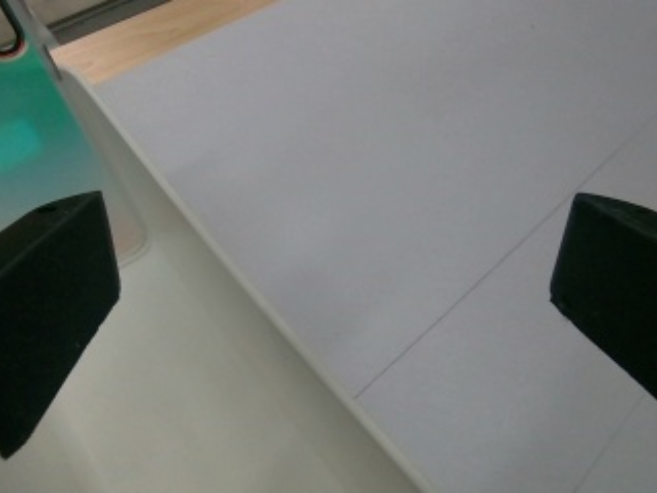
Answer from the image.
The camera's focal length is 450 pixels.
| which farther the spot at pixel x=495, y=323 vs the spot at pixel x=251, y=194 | the spot at pixel x=251, y=194 |
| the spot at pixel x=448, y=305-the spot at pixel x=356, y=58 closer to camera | the spot at pixel x=448, y=305 |
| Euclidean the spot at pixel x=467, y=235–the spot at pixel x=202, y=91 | 22.0 cm |
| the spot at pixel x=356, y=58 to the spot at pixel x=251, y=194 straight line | 16.1 cm |
